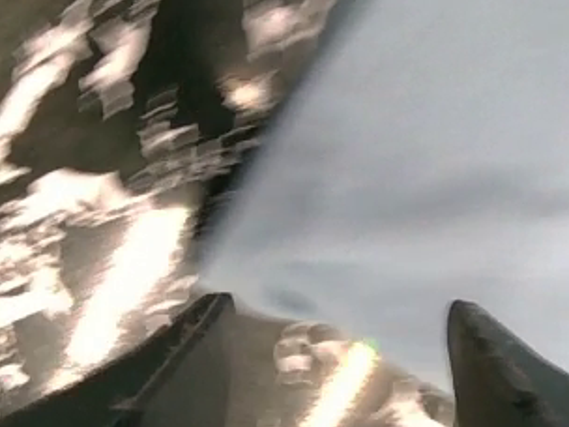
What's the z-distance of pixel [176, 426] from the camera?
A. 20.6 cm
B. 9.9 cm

B

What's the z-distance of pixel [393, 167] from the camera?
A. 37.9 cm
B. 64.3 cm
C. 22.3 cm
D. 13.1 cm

C

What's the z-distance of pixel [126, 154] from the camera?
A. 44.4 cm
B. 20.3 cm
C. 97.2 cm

B

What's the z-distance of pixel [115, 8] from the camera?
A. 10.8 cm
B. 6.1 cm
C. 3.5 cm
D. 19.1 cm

D

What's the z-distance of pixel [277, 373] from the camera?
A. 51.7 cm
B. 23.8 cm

B

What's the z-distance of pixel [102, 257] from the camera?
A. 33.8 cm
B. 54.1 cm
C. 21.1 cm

C

